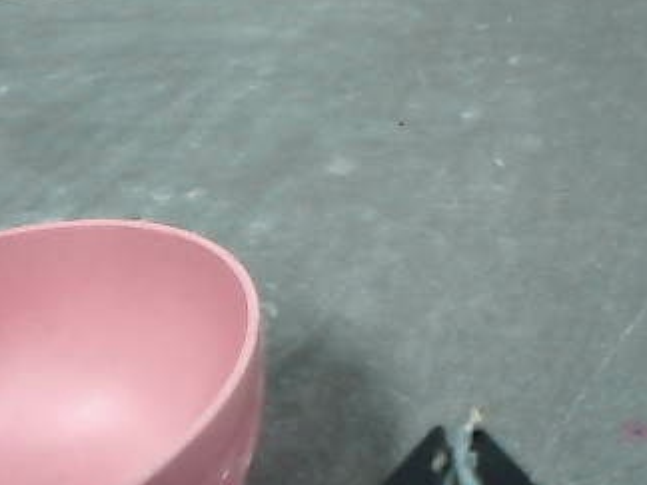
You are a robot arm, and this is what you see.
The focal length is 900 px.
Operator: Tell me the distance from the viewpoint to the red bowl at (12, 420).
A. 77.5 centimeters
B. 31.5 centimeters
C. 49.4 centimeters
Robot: B.
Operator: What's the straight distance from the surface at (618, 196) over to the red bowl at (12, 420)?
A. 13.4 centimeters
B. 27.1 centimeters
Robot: B.
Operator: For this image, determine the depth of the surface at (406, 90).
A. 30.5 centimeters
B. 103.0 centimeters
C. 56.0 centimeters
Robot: C.
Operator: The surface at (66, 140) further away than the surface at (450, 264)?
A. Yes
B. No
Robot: A.
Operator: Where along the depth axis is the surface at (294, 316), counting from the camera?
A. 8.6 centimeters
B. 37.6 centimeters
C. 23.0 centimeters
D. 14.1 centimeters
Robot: B.
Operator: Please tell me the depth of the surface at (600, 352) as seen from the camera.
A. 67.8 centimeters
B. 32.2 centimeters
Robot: B.
